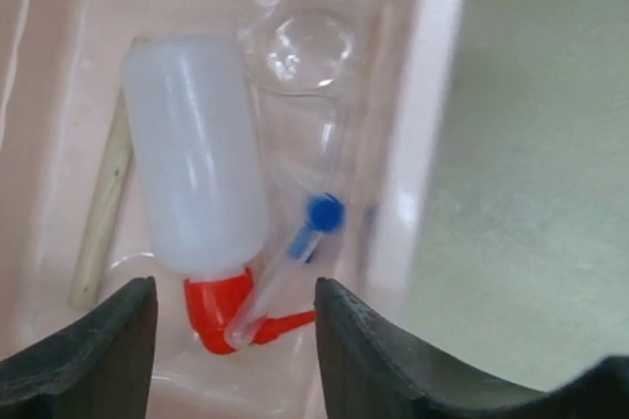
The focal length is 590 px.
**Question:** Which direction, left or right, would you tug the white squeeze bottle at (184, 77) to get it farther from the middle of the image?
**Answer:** left

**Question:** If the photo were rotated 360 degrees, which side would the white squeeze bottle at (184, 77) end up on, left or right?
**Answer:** left

